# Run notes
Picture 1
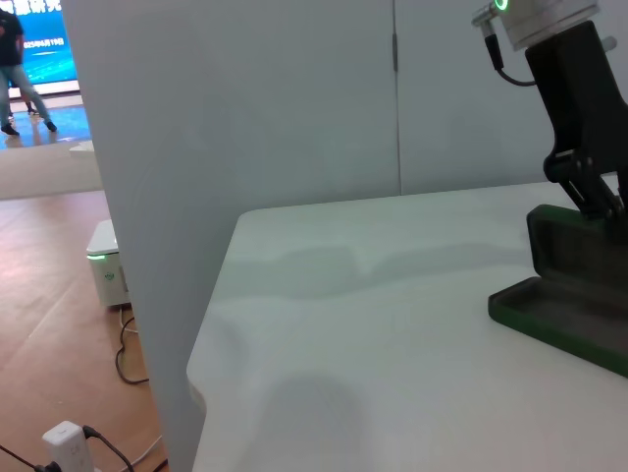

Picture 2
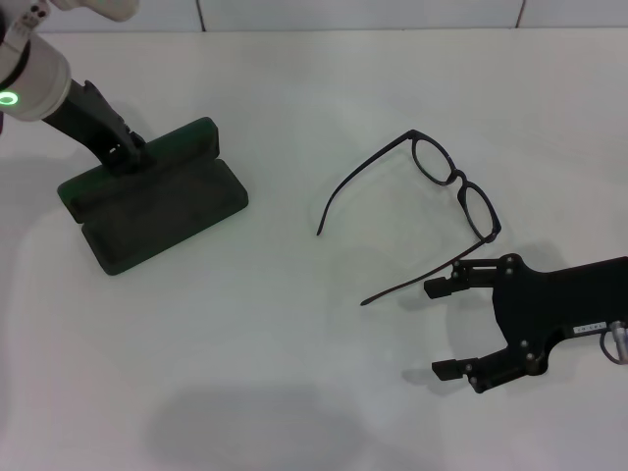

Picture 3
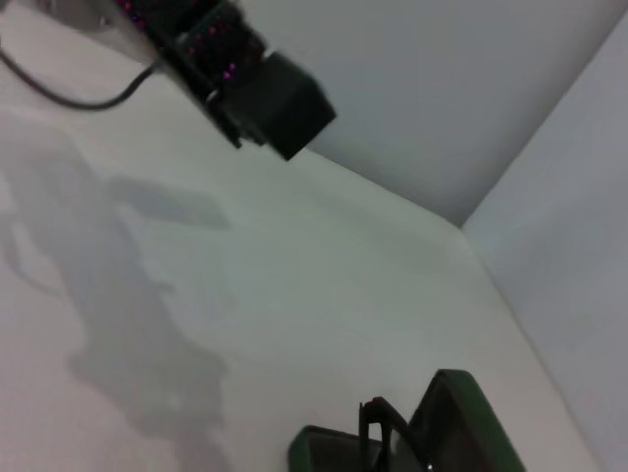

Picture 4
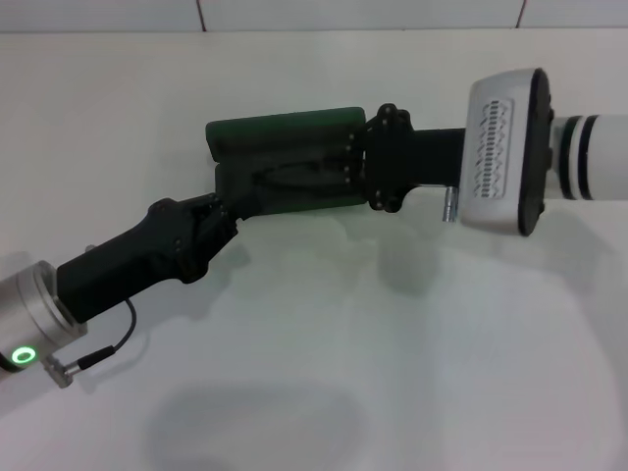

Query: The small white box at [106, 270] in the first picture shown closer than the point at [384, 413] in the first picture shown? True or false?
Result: False.
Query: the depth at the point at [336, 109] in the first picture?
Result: 71.7cm from the camera.
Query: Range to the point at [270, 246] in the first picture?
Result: Approximately 61.4cm.
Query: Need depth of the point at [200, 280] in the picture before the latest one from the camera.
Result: I'd say 35.9cm.
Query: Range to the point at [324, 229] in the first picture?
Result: Approximately 64.2cm.
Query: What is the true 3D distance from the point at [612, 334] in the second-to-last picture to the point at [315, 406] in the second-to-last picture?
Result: That's roughly 27.8cm.
